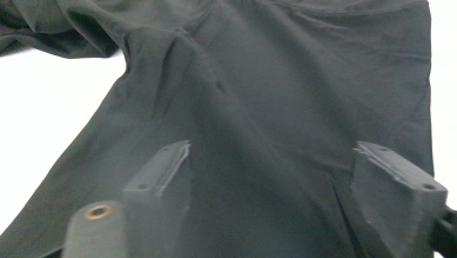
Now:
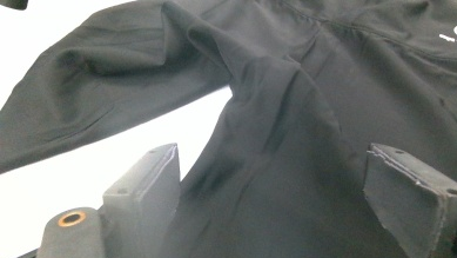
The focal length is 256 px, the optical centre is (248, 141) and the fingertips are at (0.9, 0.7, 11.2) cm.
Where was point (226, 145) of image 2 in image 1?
[113, 113]
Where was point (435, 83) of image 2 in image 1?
[319, 36]
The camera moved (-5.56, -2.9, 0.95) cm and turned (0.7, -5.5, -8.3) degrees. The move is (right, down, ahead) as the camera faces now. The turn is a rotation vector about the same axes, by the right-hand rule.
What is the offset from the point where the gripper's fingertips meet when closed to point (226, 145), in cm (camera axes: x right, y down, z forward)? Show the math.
Same point in image 1: (113, 113)
Lens distortion: small
Without the rotation = (113, 113) rotated by (-0.7, 5.5, 8.3) degrees = (148, 101)
Parallax in x = 148 − 226 = -78 px
Pixels from centre = 148 − 248 = -100 px
Depth = (focal length × move right − pixels from centre × move ahead) ÷ parallax = (256 × (-5.56) − (-100) × 0.95) ÷ (-78) = (-1423.36 − (-95)) ÷ (-78) = -1328.36 ÷ (-78) = 17.0 cm
Right of the camera = (x − centre x) × depth ÷ focal length = (226 − 248) × 17.0 ÷ 256 = -1.5 cm
Down from the camera = (y − centre y) × depth ÷ focal length = (145 − 141) × 17.0 ÷ 256 = 0.3 cm
Offset = (right, down, depth) − fingertips = (-1.5, 0.3, 17.0) − (0.9, 0.7, 11.2) = (-2.4, -0.4, 5.8) cm
Between the fingers? no
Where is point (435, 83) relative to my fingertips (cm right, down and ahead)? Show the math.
Same point in image 1: (319, 36)
Lens distortion: small
Without the rotation = (319, 36) rotated by (-0.7, 5.5, 8.3) degrees = (361, 50)
Parallax in x = 361 − 435 = -74 px
Pixels from centre = 361 − 248 = 113 px
Depth = (focal length × move right − pixels from centre × move ahead) ÷ parallax = (256 × (-5.56) − 113 × 0.95) ÷ (-74) = (-1423.36 − 107.35) ÷ (-74) = -1530.71 ÷ (-74) = 20.7 cm
Right of the camera ≈ 15.3 cm
Down from the camera ≈ -4.7 cm
Offset = (right, down, depth) − fingertips = (15.3, -4.7, 20.7) − (0.9, 0.7, 11.2) = (14.4, -5.4, 9.5) cm
Between the fingers? no
